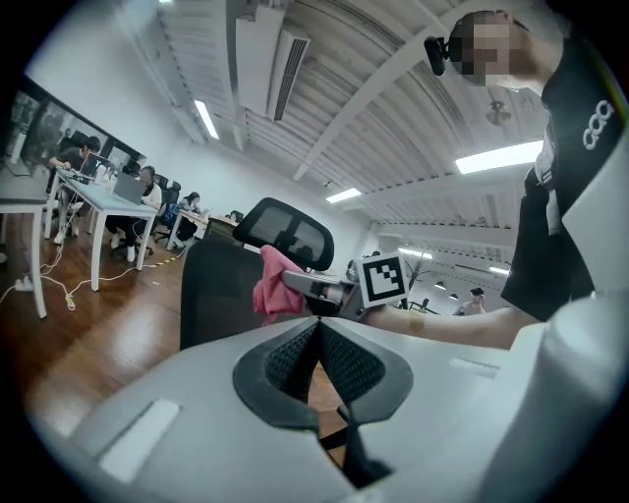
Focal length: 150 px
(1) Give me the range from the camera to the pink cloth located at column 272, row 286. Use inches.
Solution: Approximately 9.3 inches.
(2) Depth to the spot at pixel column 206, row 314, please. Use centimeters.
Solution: Approximately 29.3 centimeters.
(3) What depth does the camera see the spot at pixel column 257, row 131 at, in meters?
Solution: Approximately 2.580 meters.
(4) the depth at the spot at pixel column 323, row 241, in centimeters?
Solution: Approximately 50.2 centimeters.
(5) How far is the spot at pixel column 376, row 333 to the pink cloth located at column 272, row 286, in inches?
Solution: Approximately 7.5 inches.
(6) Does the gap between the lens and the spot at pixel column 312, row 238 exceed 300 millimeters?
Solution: Yes.
